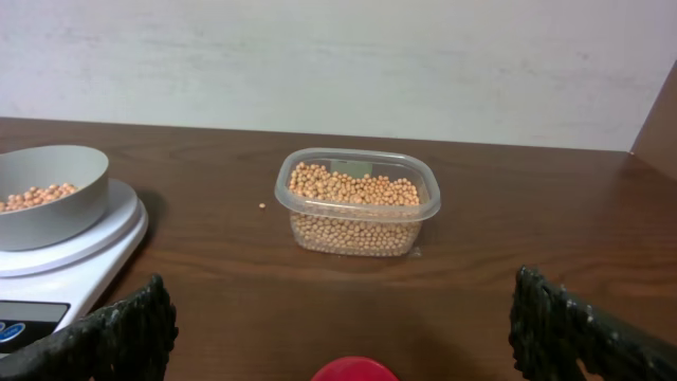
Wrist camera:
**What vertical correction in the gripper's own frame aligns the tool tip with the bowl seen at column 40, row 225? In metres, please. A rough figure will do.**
Move 0.06 metres down.

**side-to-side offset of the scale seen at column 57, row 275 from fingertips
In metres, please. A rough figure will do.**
Close to 0.23 metres to the left.

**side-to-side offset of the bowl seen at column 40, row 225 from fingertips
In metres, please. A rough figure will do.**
Close to 0.23 metres to the left.

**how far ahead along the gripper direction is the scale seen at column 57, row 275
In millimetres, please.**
Something like 151 millimetres.

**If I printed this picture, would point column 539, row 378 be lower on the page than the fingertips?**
Yes.

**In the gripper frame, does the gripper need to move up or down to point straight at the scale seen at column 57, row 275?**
Move the gripper down.

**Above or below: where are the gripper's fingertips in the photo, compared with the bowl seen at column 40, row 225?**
In the photo, the gripper's fingertips are below the bowl seen at column 40, row 225.

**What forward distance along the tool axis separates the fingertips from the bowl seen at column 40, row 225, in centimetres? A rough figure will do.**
Roughly 15 centimetres ahead of the tips.

